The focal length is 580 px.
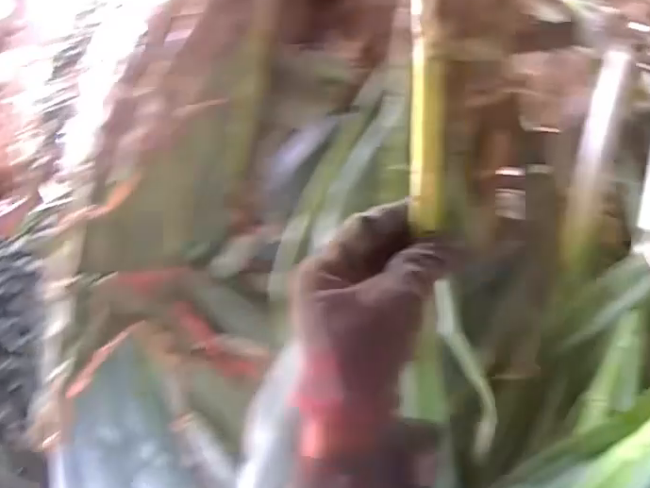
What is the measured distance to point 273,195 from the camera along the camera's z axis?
1.911 feet

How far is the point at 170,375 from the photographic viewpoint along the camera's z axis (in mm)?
557

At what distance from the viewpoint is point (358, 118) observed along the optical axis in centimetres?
56.0

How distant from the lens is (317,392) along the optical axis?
0.298 metres

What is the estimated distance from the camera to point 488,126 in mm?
640

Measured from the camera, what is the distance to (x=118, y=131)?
0.628m

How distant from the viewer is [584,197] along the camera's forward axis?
0.550 m

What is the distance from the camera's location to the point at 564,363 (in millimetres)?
485

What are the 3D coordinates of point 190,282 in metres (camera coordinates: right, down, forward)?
(-0.135, 0.035, 0.567)

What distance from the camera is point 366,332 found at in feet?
0.988

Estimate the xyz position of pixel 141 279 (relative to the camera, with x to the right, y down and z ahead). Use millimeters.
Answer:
(-190, 30, 575)
